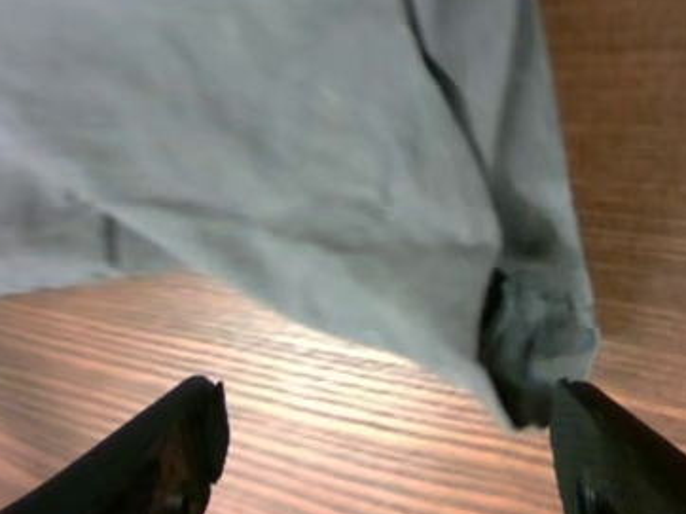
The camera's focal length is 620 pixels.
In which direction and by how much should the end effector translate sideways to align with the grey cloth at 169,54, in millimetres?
75 left
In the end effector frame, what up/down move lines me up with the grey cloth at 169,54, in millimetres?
24 up
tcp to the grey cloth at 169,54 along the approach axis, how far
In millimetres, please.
136
